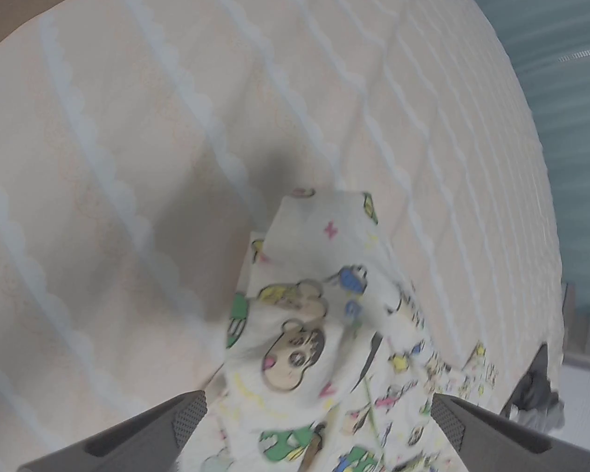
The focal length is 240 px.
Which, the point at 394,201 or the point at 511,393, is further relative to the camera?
the point at 511,393

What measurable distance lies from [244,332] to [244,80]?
0.624 feet

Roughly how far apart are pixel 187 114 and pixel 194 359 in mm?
170

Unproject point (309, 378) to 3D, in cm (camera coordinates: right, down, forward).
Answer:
(0.8, 8.7, 13.1)

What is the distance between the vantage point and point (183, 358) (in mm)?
142

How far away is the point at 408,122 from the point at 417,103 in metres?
0.045

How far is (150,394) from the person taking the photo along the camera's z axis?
0.129 meters

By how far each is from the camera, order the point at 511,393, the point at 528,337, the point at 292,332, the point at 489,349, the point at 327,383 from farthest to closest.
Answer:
the point at 528,337 → the point at 511,393 → the point at 489,349 → the point at 292,332 → the point at 327,383

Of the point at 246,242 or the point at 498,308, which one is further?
the point at 498,308

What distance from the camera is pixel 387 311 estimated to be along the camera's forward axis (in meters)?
0.133

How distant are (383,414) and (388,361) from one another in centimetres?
8.3

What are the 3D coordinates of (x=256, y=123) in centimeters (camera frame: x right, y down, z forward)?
(-3.0, -8.6, 18.0)

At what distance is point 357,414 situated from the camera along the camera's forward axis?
0.187 m

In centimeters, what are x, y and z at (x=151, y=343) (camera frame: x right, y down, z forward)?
(-9.6, 6.6, 13.5)

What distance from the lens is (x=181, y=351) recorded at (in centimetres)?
14.2

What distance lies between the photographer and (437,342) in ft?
0.829

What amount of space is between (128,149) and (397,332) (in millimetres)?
221

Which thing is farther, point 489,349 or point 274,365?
point 489,349

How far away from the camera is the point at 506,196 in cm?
38.3

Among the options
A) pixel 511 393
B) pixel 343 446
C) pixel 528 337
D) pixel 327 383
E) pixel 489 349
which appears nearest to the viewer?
pixel 327 383

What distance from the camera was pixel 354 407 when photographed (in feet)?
0.610

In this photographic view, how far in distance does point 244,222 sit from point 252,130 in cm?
7.1

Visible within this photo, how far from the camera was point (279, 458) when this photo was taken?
139 mm
